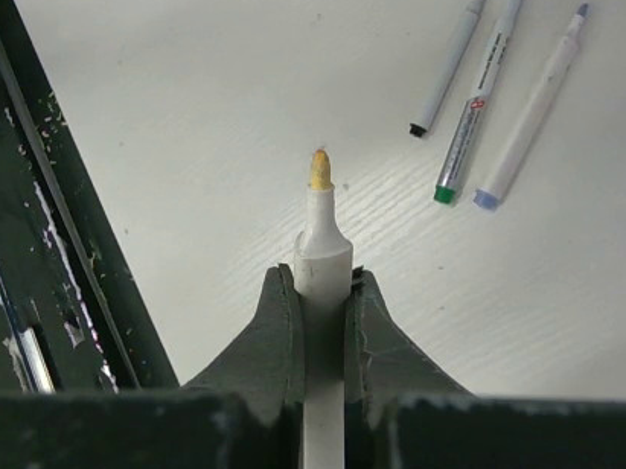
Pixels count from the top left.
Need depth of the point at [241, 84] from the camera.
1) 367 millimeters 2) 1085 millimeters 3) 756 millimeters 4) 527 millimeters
1
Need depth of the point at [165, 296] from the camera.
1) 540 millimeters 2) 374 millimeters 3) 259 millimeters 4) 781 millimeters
2
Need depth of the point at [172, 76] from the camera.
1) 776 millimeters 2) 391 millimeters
2
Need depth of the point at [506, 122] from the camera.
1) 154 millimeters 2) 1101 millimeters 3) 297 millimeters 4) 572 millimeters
3
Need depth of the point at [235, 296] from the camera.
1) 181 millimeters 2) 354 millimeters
2
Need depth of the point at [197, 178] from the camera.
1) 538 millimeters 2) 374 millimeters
2
